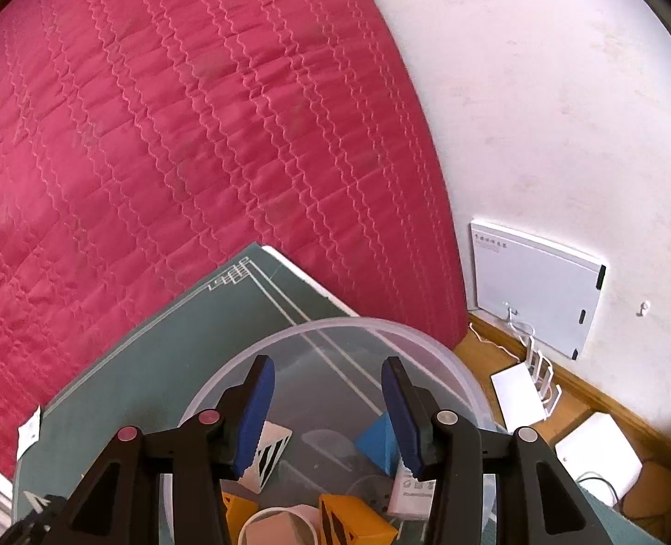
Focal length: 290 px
How long would a straight line from the surface at (320, 436) to the surface at (181, 231) be? A rough figure will do.
=> 16 inches
camera to the surface at (371, 158) distance pls
A rough figure will do.
=> 23 inches
Length of the straight line joining the surface at (310, 180) and the surface at (371, 158)? A rough figure will do.
=> 6 inches
what is the distance from camera to the surface at (310, 180) minus the distance to the surface at (421, 367)
A rough figure will do.
=> 13 inches
Give the depth of the surface at (360, 202) relative to the camera. A rough figure will do.
=> 23 inches
